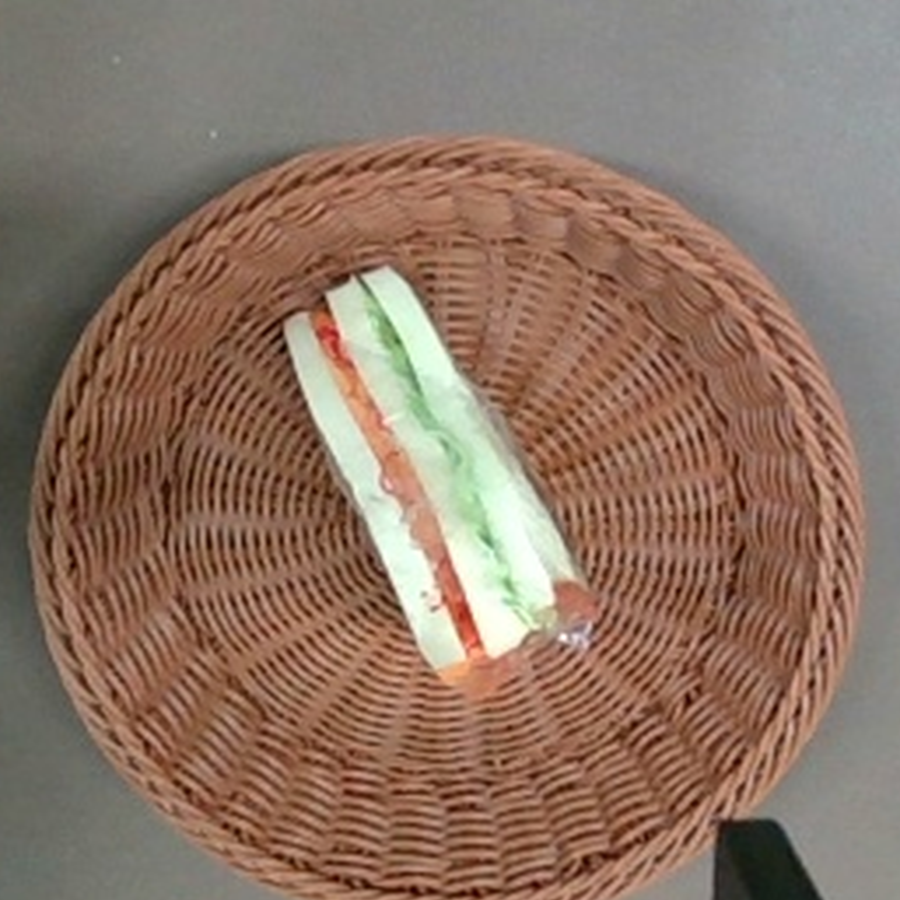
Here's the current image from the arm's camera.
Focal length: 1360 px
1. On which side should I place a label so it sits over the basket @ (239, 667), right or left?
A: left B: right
A
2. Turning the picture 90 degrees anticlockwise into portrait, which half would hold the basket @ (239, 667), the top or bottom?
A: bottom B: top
A
